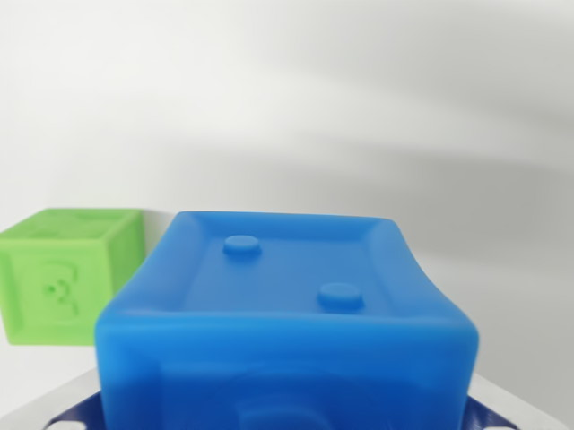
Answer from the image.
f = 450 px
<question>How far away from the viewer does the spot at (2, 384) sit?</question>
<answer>That's 29.0 centimeters.</answer>
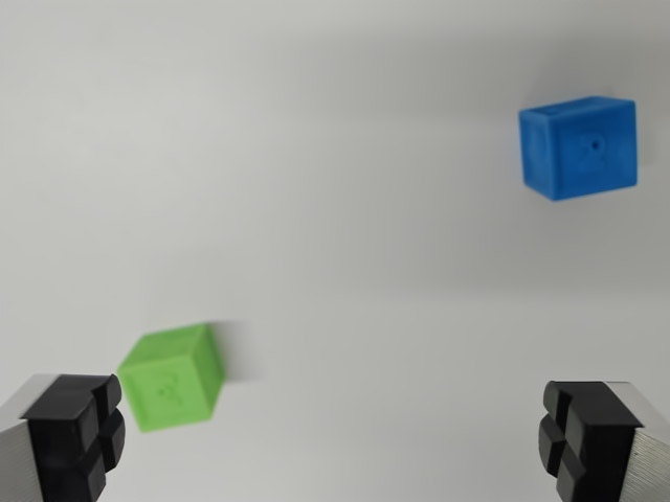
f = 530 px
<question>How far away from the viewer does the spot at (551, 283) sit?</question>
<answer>That's 41.8 centimeters.</answer>
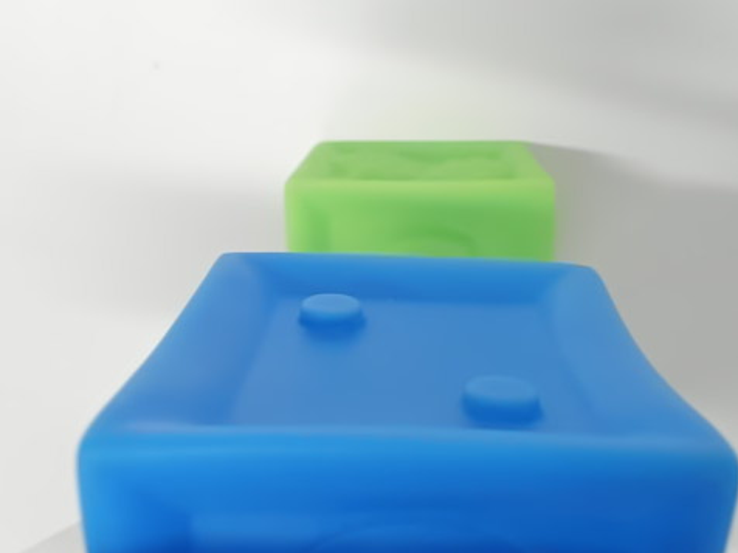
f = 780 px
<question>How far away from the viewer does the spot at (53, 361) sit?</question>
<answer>That's 22.8 centimeters.</answer>
